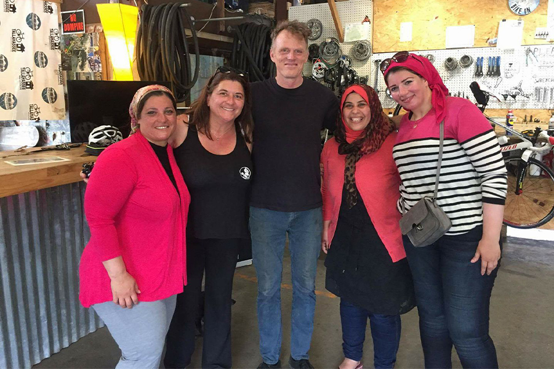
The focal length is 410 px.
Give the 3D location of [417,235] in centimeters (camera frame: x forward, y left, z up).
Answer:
(167, -57, -21)

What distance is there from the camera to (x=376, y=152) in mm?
1960

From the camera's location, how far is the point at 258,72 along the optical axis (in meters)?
4.70

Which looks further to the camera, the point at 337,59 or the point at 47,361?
the point at 337,59

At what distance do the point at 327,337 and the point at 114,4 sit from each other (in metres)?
3.00

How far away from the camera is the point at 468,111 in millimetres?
1587

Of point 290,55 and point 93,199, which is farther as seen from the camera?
point 290,55

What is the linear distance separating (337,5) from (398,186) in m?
4.09

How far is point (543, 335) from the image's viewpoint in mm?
2748

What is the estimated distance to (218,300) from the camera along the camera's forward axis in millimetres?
2082

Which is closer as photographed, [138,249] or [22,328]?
[138,249]

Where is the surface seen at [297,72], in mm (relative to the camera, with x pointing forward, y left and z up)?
(2020, -101, 547)

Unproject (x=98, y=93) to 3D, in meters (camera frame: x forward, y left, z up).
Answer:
(2.97, 1.28, 0.65)

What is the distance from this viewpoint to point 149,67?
361 centimetres

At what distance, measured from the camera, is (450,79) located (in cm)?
491

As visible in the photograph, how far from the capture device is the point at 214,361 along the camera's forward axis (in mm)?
2168

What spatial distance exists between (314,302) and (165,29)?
2.67 m

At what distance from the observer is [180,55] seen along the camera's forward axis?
382cm

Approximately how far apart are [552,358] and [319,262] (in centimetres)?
203

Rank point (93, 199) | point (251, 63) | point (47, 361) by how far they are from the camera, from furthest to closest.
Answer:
point (251, 63)
point (47, 361)
point (93, 199)

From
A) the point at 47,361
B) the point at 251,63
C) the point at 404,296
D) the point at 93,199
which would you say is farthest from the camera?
the point at 251,63

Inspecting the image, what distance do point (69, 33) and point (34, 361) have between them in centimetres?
299

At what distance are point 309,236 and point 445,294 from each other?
2.23ft
